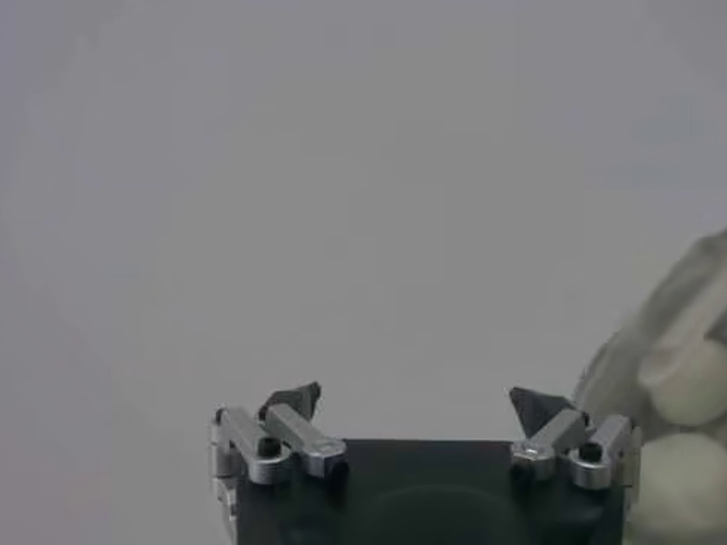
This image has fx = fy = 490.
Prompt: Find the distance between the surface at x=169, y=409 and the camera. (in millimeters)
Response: 583

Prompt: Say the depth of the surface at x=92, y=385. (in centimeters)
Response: 58.5

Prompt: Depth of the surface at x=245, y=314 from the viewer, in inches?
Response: 22.5

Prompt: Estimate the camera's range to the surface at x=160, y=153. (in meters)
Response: 0.566

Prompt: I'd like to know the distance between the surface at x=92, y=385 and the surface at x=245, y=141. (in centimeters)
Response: 33.4

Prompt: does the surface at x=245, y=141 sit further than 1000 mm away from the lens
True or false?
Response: false

